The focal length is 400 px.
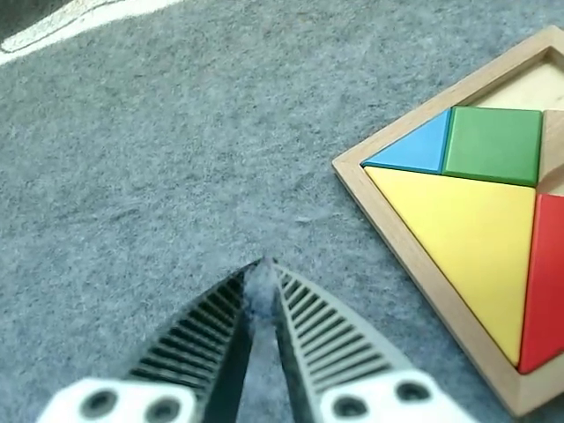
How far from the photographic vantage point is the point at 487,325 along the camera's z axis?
144 mm

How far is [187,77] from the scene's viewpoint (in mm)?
247

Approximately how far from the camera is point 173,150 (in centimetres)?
22.8

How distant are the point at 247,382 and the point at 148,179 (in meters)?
0.12

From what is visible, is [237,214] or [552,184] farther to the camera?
[237,214]

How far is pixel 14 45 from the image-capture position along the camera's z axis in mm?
318

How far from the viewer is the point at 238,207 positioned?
201mm

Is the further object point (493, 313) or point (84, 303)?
point (84, 303)

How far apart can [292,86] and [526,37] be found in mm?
118

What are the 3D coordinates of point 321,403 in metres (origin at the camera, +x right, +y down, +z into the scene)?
(0.007, 0.036, 0.074)

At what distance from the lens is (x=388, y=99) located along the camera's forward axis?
0.20 meters

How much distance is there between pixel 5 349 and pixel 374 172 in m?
0.21

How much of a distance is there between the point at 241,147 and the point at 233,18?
99mm

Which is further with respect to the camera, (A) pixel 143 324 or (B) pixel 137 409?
(A) pixel 143 324

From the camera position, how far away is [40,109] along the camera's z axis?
27.5 centimetres

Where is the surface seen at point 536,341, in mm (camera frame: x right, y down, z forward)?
(88, 45, 138)

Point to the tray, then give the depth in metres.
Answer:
(397,231), 0.167 metres

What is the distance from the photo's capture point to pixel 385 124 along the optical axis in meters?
0.20
